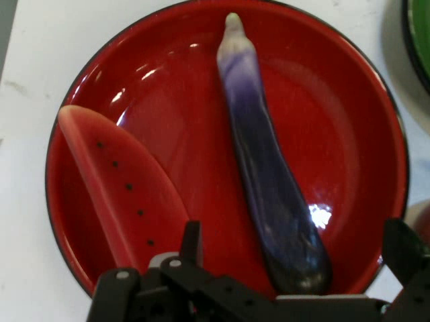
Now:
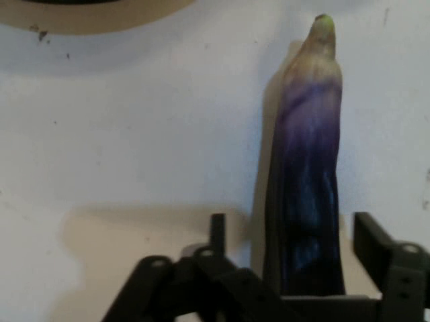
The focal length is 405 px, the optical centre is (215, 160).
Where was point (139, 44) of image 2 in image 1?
out of view
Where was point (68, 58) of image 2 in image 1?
out of view
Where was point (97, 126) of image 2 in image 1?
out of view
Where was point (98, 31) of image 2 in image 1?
out of view
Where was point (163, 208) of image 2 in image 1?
out of view
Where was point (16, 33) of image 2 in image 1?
out of view
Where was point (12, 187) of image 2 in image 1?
out of view
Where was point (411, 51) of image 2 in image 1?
out of view
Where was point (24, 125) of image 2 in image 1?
out of view
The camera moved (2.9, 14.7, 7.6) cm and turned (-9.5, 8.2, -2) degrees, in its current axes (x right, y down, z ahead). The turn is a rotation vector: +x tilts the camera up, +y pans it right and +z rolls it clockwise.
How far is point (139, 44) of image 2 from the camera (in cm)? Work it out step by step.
In image 1: out of view, so can't triangulate
Depth by eye ≈ 22.0 cm
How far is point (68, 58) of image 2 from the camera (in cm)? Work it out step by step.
In image 1: out of view, so can't triangulate
Depth by eye ≈ 21.8 cm
